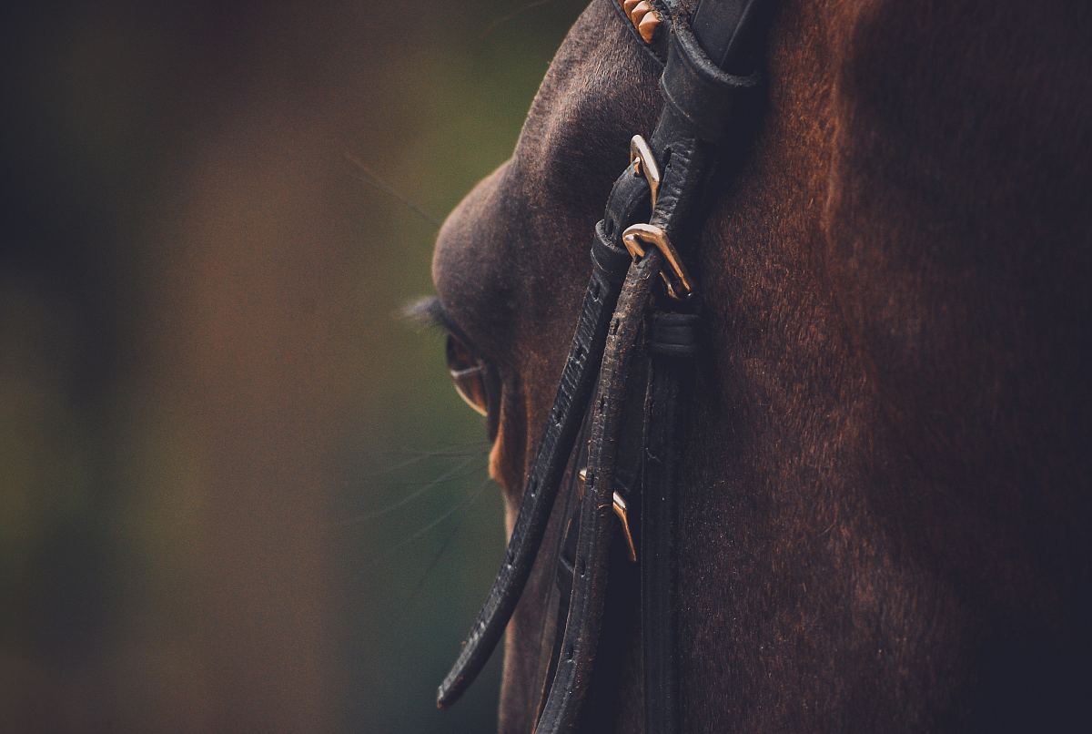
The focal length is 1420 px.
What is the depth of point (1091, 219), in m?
0.35
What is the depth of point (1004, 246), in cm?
35.9
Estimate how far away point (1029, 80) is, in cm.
34.9
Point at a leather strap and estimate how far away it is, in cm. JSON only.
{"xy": [553, 436], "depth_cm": 47.1}
